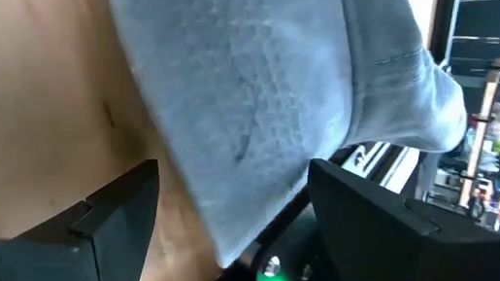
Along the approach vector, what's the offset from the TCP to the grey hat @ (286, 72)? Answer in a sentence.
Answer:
Along where the gripper points, the separation between its tips and the grey hat is 28 millimetres.
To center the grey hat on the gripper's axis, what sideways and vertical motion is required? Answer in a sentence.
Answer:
Centering the claw on the grey hat means moving it 20 millimetres right and 28 millimetres up.
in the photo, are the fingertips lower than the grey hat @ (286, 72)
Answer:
Yes.
